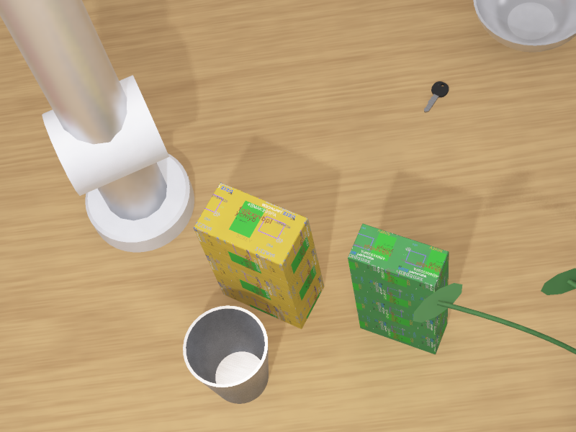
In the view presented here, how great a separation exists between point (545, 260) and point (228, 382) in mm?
370

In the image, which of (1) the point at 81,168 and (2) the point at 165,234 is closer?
(1) the point at 81,168

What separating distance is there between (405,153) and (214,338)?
12.66 inches

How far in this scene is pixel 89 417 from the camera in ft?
3.888

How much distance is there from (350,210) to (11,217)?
40.4cm

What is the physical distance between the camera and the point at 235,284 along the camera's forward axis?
1.174 metres

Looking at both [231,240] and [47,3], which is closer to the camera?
[47,3]

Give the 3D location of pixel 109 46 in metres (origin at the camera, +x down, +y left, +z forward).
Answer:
(-0.217, 0.229, 1.405)

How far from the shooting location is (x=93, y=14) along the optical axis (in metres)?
1.432

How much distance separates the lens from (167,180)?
1.265m

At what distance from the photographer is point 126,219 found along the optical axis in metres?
1.248

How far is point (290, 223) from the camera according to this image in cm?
106.6

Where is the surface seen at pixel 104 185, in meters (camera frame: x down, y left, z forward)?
(-0.033, 0.196, 1.178)

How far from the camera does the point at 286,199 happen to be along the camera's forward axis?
1.275 metres

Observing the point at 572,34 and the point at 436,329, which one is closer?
the point at 436,329

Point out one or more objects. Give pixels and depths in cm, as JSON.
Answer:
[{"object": "box", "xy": [397, 286], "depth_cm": 103.9}]

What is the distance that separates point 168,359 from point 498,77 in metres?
0.512

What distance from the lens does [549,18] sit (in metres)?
1.338
